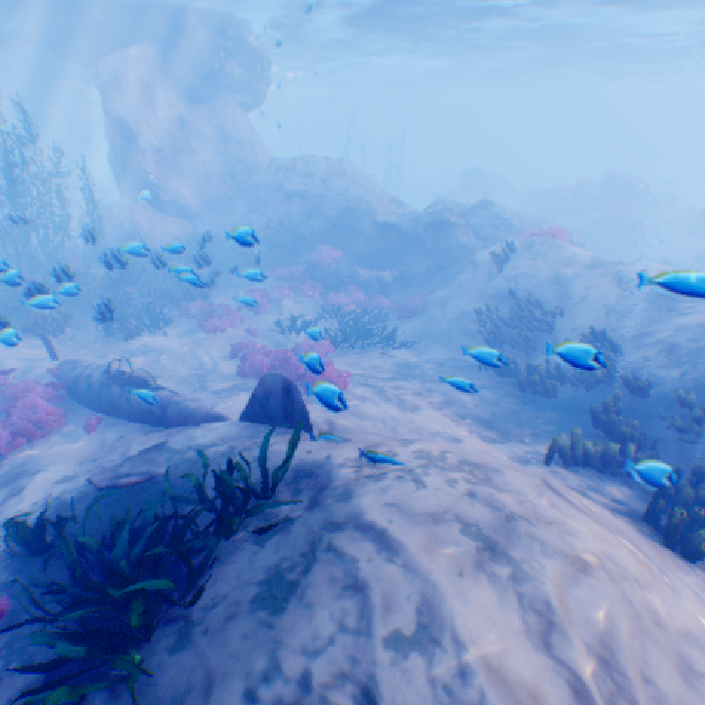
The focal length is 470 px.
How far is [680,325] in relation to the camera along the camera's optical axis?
37.3 ft

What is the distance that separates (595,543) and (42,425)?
11.0 meters

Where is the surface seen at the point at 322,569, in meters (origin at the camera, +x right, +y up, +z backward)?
(-0.26, -1.80, -3.90)

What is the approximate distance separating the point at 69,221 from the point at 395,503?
23.2 metres

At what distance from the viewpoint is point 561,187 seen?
123 ft

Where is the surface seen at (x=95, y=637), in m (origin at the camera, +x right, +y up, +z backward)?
(-2.25, -2.49, -3.97)

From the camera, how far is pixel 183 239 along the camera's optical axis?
78.6 ft

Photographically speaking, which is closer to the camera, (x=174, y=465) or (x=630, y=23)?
(x=174, y=465)

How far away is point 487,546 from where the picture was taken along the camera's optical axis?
12.9ft

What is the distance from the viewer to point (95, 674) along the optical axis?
3939mm

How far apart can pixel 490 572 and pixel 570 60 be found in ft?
158

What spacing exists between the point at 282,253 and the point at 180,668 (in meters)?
20.5

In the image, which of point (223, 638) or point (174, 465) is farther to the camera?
point (174, 465)

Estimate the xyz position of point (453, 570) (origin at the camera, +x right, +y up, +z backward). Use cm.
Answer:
(76, -168, -370)

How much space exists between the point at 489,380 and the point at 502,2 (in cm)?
2158

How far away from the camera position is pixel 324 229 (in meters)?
22.4

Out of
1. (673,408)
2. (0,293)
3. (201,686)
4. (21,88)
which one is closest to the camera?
(201,686)

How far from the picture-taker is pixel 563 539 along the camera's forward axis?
429 cm

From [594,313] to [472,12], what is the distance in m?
21.2

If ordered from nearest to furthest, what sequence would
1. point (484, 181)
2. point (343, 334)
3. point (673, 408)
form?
point (673, 408)
point (343, 334)
point (484, 181)

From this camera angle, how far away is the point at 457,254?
2052 centimetres

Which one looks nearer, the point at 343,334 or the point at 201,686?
the point at 201,686

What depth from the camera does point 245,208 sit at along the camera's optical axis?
24.1m
